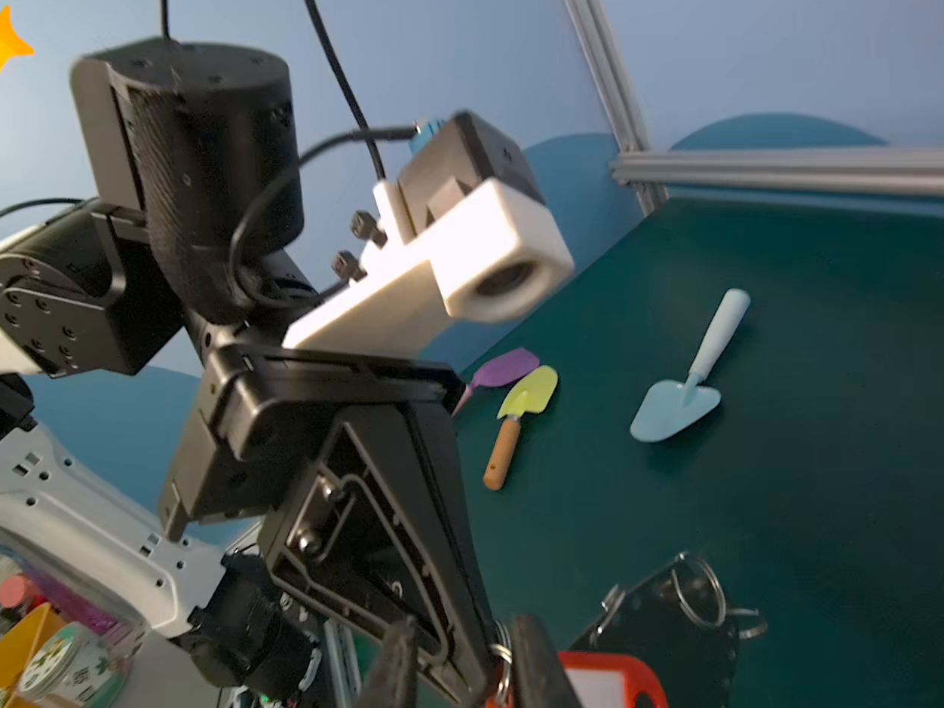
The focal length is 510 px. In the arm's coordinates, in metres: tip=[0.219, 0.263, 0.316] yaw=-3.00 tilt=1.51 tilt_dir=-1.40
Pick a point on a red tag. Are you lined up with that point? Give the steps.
Red tag: at (617, 686)
Spot straight below the gripper: below the image
Gap right in the image ~ 0.017 m
Gap up in the image ~ 0.013 m
Image right, in the arm's axes = (cos(yaw), sin(yaw)) = (cos(-3.00), sin(-3.00)) = (-0.990, -0.141)
Image up, in the arm's axes = (-sin(yaw), cos(yaw)) = (0.141, -0.990)
Move = gap right * image right + gap up * image up = 0.017 * (-0.990, -0.141) + 0.013 * (0.141, -0.990) = (-0.015, -0.015) m
Target = tip + move = (0.219, 0.263) + (-0.015, -0.015) = (0.204, 0.248) m
Length of the move = sqrt((-0.015)**2 + (-0.015)**2) = 0.021 m
Lined up (within 0.02 m)? 0.021 >= 0.02, so no
